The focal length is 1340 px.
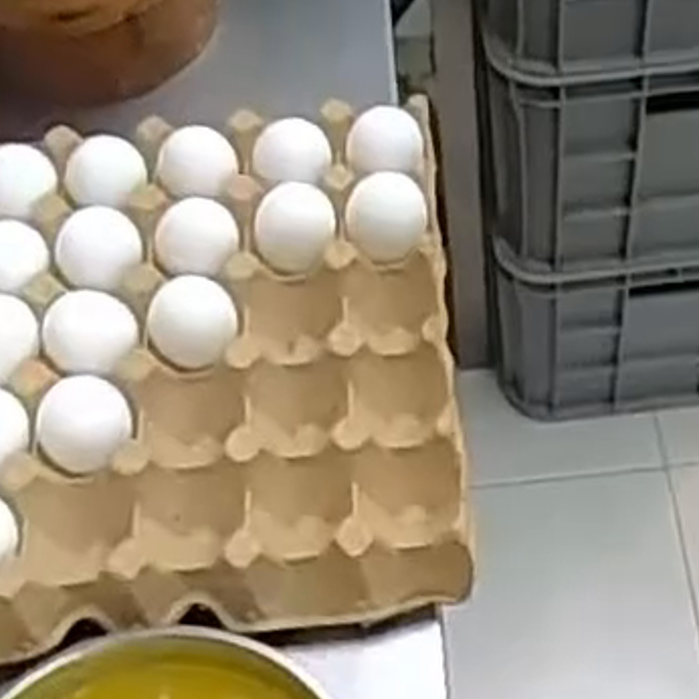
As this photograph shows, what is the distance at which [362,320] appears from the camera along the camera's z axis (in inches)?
26.78

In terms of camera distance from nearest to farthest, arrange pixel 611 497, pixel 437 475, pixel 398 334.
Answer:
1. pixel 437 475
2. pixel 398 334
3. pixel 611 497

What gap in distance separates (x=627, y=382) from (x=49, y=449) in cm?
96.8

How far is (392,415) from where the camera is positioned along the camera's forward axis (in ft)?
2.116

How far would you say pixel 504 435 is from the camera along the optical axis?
4.999 ft

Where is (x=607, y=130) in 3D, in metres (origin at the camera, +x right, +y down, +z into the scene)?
(0.224, -0.189, 1.134)

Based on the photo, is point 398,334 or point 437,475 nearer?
point 437,475

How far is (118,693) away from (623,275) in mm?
876

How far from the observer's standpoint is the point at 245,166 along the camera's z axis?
70.5 cm

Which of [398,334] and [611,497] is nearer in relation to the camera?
[398,334]

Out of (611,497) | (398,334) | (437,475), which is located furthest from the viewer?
(611,497)

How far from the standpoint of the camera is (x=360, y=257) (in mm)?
657

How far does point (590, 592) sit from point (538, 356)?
11.07 inches

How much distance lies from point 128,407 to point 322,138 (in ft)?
0.545

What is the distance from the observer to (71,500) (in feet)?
2.038

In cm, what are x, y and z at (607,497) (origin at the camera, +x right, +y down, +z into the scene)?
(29.2, 16.6, 152.5)

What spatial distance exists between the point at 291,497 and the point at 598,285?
76.8 centimetres

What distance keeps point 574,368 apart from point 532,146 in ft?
1.260

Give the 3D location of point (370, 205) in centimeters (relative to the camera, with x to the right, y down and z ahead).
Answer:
(1.1, -7.1, 65.7)

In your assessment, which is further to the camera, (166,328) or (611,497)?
(611,497)

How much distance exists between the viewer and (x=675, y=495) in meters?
1.521

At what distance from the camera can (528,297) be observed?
54.84 inches

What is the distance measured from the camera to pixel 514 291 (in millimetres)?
1391
